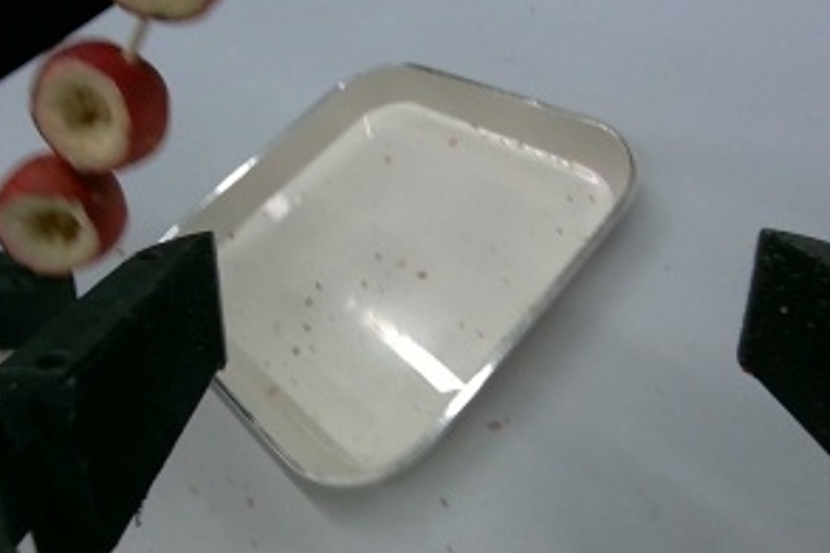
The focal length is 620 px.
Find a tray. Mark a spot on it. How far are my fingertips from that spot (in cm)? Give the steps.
Where the fingertips would meet: at (473, 252), depth ~ 11.2 cm
Tray: at (410, 224), depth ~ 23.5 cm
Forward = object depth - fingertip depth = 23.5 - 11.2 = 12.3 cm
Right of the fingertips ~ -1.4 cm
Down from the fingertips ~ -0.4 cm
Straight-line distance = sqrt(forward**2 + right**2 + down**2) = sqrt(12.3**2 + (-1.4)**2 + (-0.4)**2) = 12.4 cm
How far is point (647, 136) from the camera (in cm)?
23.2
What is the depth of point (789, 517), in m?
0.14
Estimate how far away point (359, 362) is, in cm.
20.1
